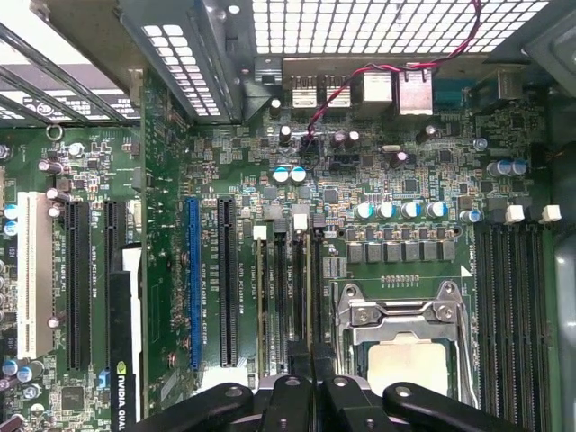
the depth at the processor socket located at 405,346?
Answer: 0.192 metres
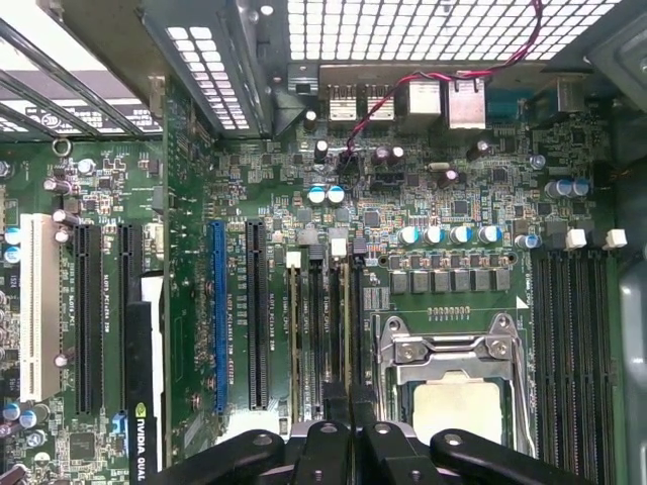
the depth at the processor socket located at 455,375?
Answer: 0.195 metres
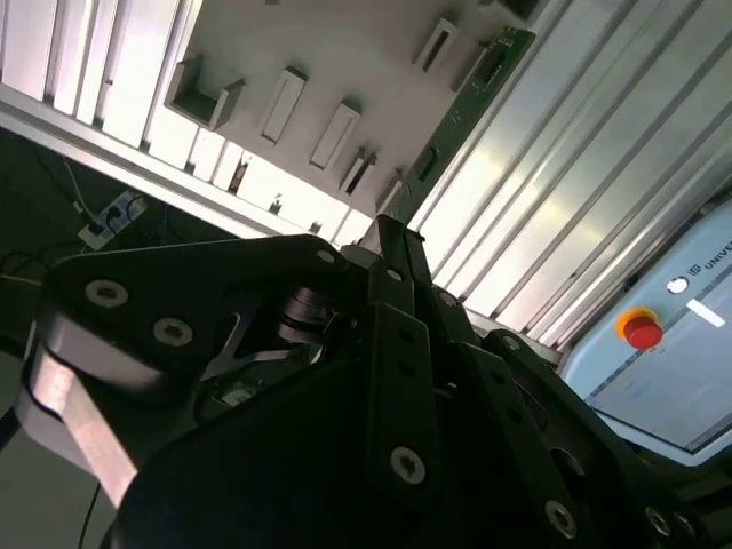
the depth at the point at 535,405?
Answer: 0.109 metres
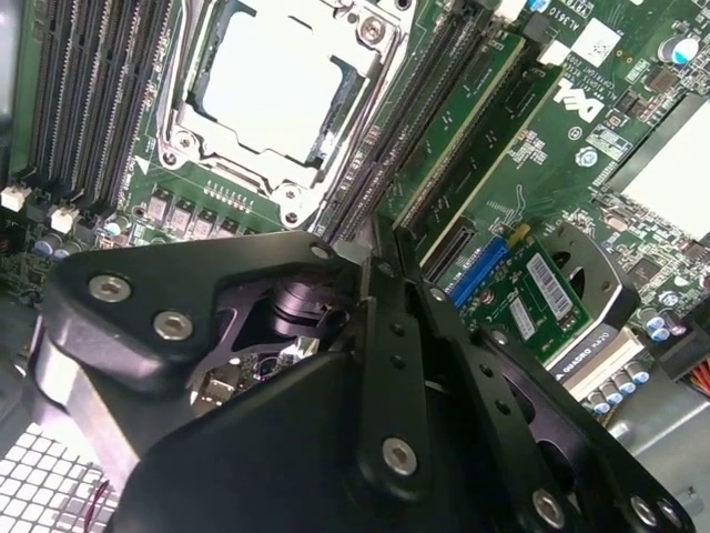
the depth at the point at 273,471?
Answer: 0.062 metres
